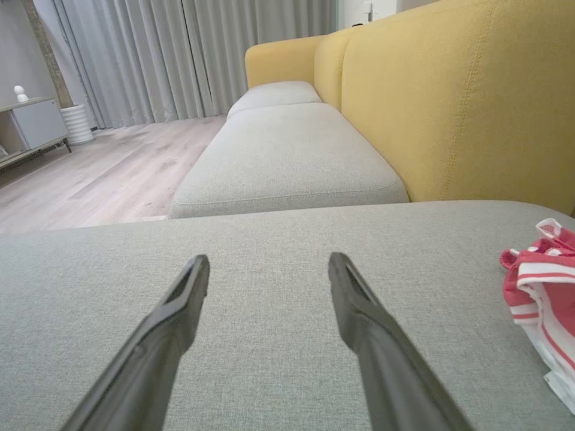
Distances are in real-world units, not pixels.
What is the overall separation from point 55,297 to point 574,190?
35.46 inches

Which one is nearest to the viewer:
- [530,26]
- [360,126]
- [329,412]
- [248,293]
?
[329,412]

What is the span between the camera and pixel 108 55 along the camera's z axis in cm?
328.3

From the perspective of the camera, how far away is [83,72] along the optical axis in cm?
333.0

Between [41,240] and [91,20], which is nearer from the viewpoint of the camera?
[41,240]

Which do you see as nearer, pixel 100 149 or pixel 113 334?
pixel 113 334

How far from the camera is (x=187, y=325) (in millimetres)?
81

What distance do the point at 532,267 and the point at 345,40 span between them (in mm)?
1592

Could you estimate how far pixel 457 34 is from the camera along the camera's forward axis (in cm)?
54.9

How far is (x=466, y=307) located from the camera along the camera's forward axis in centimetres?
28.6

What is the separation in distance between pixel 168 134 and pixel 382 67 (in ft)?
8.319

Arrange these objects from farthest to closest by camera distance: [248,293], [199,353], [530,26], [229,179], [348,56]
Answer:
[348,56] > [229,179] > [530,26] > [248,293] > [199,353]

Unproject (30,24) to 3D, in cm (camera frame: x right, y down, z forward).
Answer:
(-241.0, -181.2, 263.2)

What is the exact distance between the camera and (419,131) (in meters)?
0.663

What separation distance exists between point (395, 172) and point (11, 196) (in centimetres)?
232.9

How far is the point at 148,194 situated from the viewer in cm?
161.1

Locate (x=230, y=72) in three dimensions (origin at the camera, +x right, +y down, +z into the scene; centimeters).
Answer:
(-65.6, -162.8, 345.1)

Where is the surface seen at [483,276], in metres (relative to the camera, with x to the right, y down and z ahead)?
(0.209, 0.065, 0.324)

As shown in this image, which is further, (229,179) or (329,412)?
(229,179)

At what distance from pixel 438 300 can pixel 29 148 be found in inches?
116.76

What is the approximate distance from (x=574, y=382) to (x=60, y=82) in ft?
12.460

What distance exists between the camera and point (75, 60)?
3.270 m

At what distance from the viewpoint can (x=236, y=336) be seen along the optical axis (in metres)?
0.266
